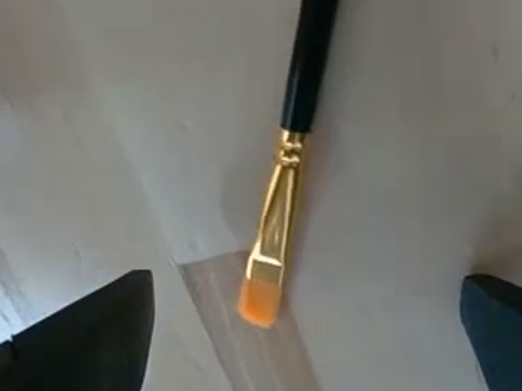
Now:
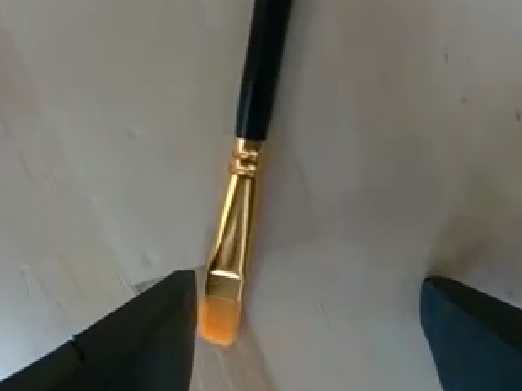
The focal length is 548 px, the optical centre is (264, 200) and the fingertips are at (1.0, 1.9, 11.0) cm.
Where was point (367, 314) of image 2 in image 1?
[409, 301]
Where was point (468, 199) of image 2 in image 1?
[511, 198]
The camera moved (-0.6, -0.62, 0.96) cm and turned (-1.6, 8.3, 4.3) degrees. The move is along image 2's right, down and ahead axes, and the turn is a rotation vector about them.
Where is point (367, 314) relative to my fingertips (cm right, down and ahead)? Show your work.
Same point in image 1: (409, 301)
Lens distortion: small
Without the rotation = (409, 301) rotated by (1.6, -8.3, -4.3) degrees = (333, 275)
Disparity in y = 275 - 314 = -39 px
Pixels from centre = 275 - 200 = 75 px
Depth = (focal length * move down - pixels from centre * move ahead) / disparity = (548 * (-0.62) - 75 * 0.96) / (-39) = (-339.76 - 72) / (-39) = -411.76 / (-39) = 10.6 cm
Right of the camera = (x - centre x) * depth / focal length = (367 - 264) * 10.6 / 548 = 2.0 cm
Down from the camera = (y - centre y) * depth / focal length = (314 - 200) * 10.6 / 548 = 2.2 cm
Offset = (right, down, depth) - fingertips = (2.0, 2.2, 10.6) - (1.0, 1.9, 11.0) = (1.0, 0.3, -0.4) cm
Is that point where the fingertips would close? yes
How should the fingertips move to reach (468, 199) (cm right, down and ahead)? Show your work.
Same point in image 1: (511, 198)
Lens distortion: small
Without the rotation = (511, 198) rotated by (1.6, -8.3, -4.3) degrees = (420, 168)
Disparity in x = 420 - 468 = -48 px
Pixels from centre = 420 - 264 = 156 px
Depth = (focal length * move right - pixels from centre * move ahead) / disparity = (548 * (-0.6) - 156 * 0.96) / (-48) = (-328.8 - 149.76) / (-48) = -478.56 / (-48) = 10.0 cm
Right of the camera = (x - centre x) * depth / focal length = (468 - 264) * 10.0 / 548 = 3.7 cm
Down from the camera = (y - centre y) * depth / focal length = (199 - 200) * 10.0 / 548 = 0.0 cm
Offset = (right, down, depth) - fingertips = (3.7, 0.0, 10.0) - (1.0, 1.9, 11.0) = (2.7, -1.9, -1.0) cm
Is that point where the fingertips would close? no
